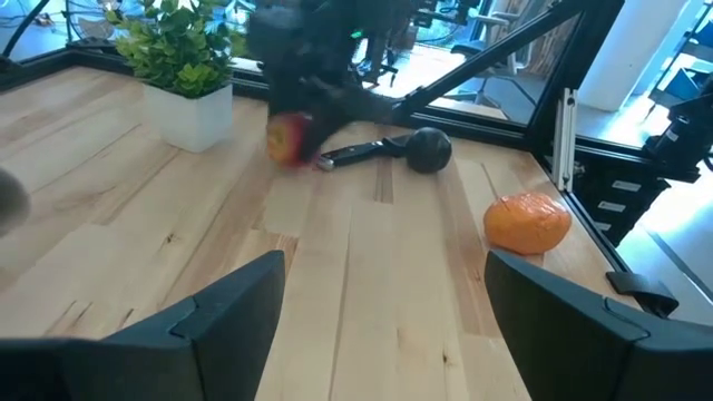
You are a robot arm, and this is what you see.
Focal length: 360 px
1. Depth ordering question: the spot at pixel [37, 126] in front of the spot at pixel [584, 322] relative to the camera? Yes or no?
No.
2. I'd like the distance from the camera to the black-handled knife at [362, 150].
About 46 cm.
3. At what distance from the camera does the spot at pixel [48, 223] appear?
About 29 cm.
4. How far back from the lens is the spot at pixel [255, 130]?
About 48 cm.
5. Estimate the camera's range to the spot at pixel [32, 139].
About 37 cm.
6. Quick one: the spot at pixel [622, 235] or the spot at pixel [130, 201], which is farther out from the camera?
The spot at pixel [622, 235].
